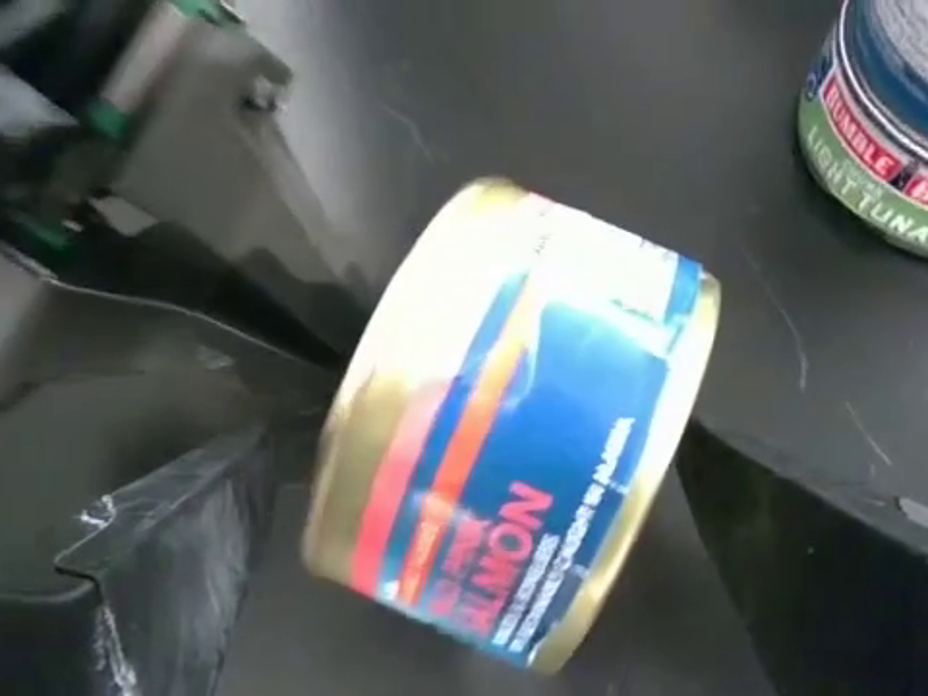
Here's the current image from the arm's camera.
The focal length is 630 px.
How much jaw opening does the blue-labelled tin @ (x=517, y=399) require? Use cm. It's about 4.6 cm across.
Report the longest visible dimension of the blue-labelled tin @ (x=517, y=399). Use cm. Looks like 7.2 cm.
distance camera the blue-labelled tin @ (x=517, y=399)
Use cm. I'd estimate 8.8 cm.
